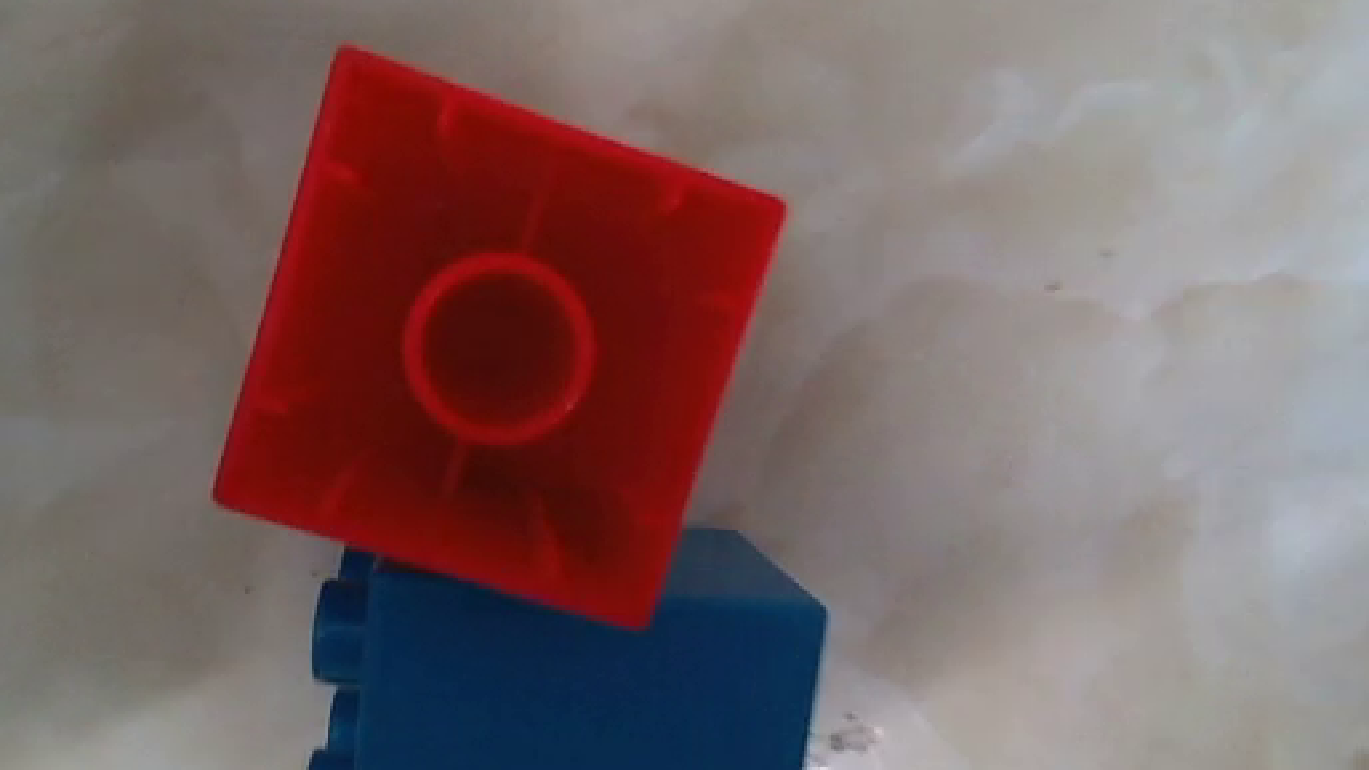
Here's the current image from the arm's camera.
The distance from the blue brick seen at (571, 742) to the red brick seen at (504, 395) is 1.2 in.
The width across the red brick seen at (504, 395) works out to 1.2 in.
From the viewpoint of this photo, the blue brick seen at (571, 742) is 3.4 in away.
The red brick seen at (504, 395) has a depth from the camera of 2.9 in.
